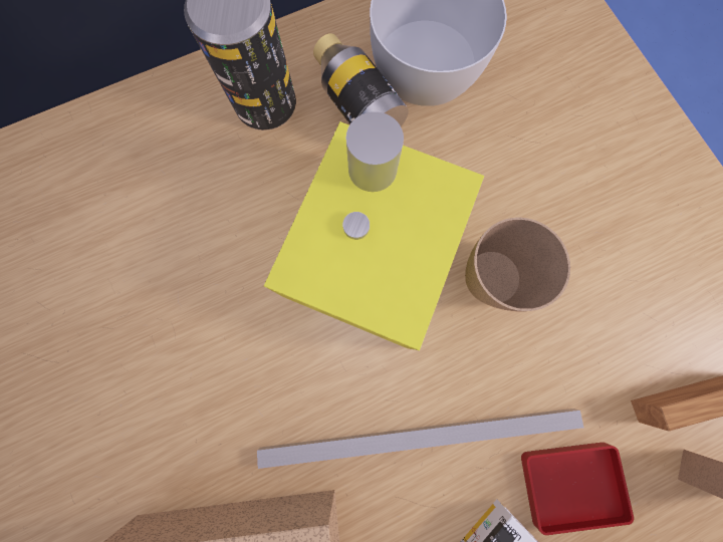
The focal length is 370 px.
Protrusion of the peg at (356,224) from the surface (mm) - 7mm
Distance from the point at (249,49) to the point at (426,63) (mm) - 205mm
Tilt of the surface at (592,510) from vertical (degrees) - 90 degrees
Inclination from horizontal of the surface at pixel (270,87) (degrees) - 90 degrees
